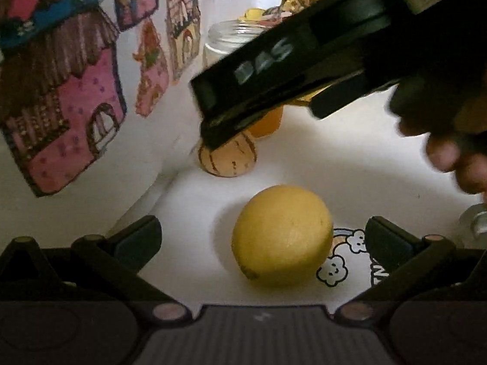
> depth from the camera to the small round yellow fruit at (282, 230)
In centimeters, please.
About 15.9 cm.
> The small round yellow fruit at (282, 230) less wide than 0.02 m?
No.
